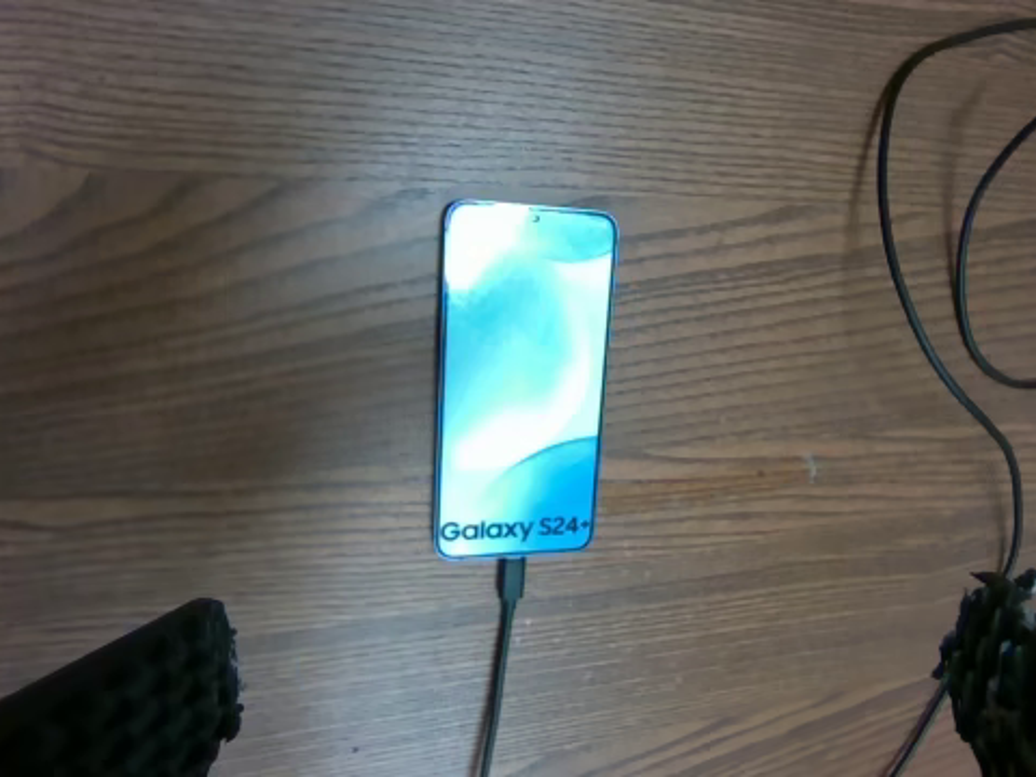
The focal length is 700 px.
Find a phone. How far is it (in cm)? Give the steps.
Location: (525, 251)
Endpoints: (516, 556), (531, 205)
Size in pixels = √((531 − 516)² + (556 − 205)²) = 351 px
Actual size ≈ 15.8 cm
Depth = focal length × actual size ÷ size in pixels = 700 × 15.8 ÷ 351 = 31.5 cm
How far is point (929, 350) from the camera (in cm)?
37.8
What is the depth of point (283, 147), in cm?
26.9
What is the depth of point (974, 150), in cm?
37.0
